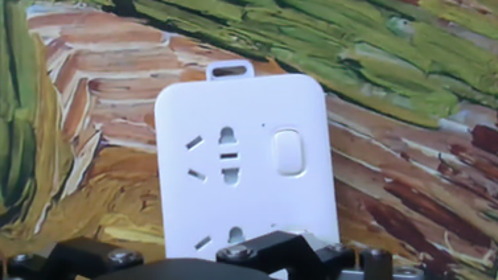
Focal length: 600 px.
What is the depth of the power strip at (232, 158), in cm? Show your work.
True size ≈ 7.1 cm
Edges: (159, 166), (330, 149)
Apparent size = √((330 - 159)² + (166 - 149)²) = 172 px
Depth = focal length · true size / apparent size = 600 · 7.1 / 172 = 24.8 cm
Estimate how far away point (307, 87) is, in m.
0.247
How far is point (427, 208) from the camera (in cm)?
27.7
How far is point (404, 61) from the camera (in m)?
0.278
